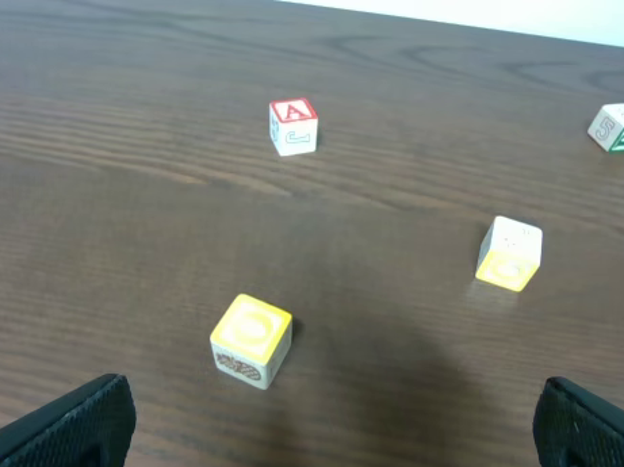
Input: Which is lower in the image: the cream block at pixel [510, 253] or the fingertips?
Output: the fingertips
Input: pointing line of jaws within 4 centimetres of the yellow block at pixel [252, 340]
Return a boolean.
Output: false
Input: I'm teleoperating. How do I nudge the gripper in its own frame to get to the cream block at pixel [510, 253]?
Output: 10.7 centimetres right / 4.6 centimetres down / 15.9 centimetres forward
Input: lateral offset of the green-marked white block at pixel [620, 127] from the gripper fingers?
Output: 24.5 centimetres right
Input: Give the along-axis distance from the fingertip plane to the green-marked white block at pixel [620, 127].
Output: about 30.3 centimetres
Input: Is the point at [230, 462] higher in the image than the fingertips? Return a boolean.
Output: false
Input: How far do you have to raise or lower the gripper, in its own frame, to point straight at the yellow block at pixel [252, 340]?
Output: 5.7 centimetres down
